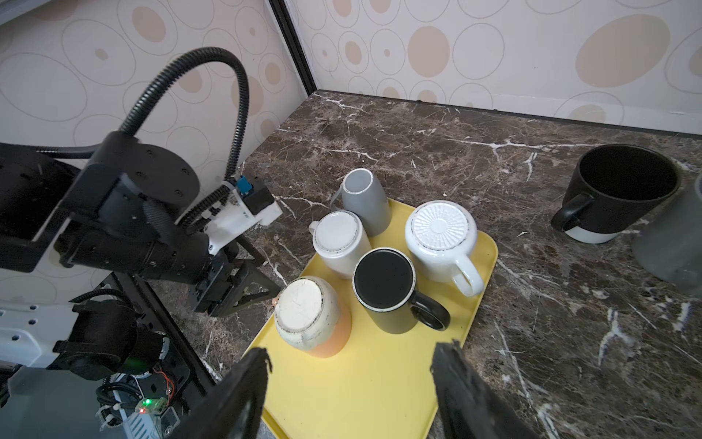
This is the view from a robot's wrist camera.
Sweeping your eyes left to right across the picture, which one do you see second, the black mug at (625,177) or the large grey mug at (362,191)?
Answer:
the black mug
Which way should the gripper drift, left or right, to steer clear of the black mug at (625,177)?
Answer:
left
